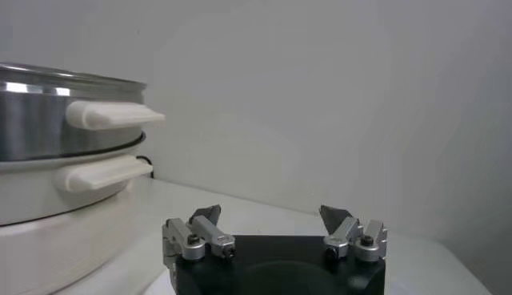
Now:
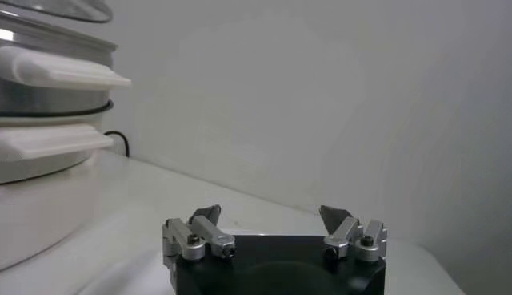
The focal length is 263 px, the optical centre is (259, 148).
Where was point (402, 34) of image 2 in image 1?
[396, 46]
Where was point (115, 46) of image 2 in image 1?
[145, 85]
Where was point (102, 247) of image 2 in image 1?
[146, 260]
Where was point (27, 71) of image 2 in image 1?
[94, 120]
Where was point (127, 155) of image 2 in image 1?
[152, 177]
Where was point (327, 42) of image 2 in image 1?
[328, 60]
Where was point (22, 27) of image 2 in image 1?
[85, 85]
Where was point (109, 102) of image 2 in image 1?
[142, 133]
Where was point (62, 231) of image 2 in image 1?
[112, 248]
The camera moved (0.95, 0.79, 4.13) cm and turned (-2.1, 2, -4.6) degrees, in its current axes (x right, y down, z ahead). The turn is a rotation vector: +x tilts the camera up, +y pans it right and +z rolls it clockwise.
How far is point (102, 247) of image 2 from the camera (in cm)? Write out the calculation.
Match in image 1: (146, 260)
Lens distortion: small
With the camera's turn undone = (146, 260) rotated by (2.1, -2, 4.6) degrees = (128, 241)
Parallax in x = 128 − 102 = 26 px
Pixels from centre = 128 − 259 = -131 px
Depth = (focal length × move right − pixels from centre × move ahead) ÷ parallax = (263 × 0.95 − (-131) × 4.13) ÷ 26 = (249.85 − (-541.03)) ÷ 26 = 790.88 ÷ 26 = 30.4 cm
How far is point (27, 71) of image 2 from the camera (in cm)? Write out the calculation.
Match in image 1: (94, 120)
Lens distortion: small
With the camera's turn undone = (94, 120) rotated by (2.1, -2, 4.6) degrees = (83, 96)
Parallax in x = 83 − 27 = 56 px
Pixels from centre = 83 − 259 = -176 px
Depth = (focal length × move right − pixels from centre × move ahead) ÷ parallax = (263 × 0.95 − (-176) × 4.13) ÷ 56 = (249.85 − (-726.88)) ÷ 56 = 976.73 ÷ 56 = 17.4 cm
